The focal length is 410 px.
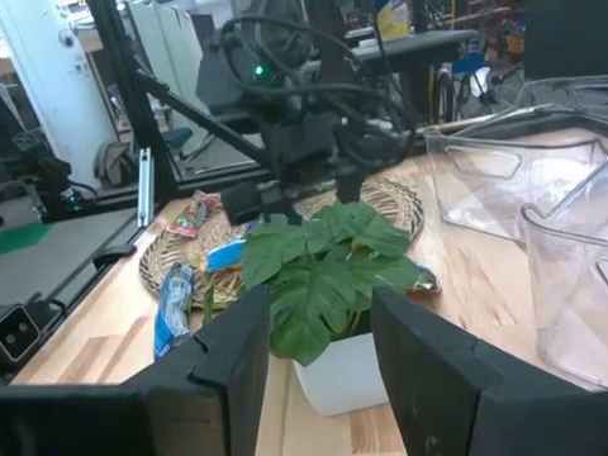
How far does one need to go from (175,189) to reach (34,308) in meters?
0.402

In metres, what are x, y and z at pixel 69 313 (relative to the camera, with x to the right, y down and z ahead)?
(-0.278, 0.101, 0.471)

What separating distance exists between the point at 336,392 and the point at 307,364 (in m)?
0.074

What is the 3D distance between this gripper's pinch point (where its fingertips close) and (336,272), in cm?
10.4

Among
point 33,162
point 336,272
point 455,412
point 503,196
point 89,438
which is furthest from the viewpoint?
point 33,162

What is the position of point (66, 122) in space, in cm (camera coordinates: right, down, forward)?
(-258.5, -115.1, 434.9)

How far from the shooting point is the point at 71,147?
14.533 feet

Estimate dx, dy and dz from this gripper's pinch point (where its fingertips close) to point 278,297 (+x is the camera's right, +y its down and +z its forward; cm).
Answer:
(-1.8, 1.6, 10.1)

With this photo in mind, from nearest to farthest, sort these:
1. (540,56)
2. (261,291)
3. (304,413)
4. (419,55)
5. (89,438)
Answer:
(89,438), (261,291), (304,413), (419,55), (540,56)

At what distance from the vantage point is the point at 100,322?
44.0 centimetres

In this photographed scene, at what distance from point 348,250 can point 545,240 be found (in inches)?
4.32

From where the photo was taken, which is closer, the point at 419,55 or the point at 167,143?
the point at 167,143

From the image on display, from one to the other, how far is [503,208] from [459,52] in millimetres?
982

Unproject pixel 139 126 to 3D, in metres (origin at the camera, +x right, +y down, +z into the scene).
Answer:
(-0.301, -0.187, 0.742)

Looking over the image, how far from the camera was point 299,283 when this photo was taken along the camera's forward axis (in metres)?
0.209

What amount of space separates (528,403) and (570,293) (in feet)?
0.750

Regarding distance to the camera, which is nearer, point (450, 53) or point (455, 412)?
point (455, 412)

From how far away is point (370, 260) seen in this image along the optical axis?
22.7cm

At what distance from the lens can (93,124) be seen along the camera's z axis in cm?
462.8

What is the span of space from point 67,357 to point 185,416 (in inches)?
16.77

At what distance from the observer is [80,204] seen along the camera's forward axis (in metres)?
0.841

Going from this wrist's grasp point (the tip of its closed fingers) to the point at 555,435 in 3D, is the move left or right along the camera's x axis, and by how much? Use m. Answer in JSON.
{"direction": "right", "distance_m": 0.023}

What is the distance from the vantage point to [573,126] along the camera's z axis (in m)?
0.714

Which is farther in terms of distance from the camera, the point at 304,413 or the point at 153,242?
the point at 153,242

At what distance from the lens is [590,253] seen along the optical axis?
21.8 centimetres

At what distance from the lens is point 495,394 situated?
0.190 ft

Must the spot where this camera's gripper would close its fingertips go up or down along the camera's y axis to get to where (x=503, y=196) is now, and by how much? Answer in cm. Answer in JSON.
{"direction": "up", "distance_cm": 5.1}
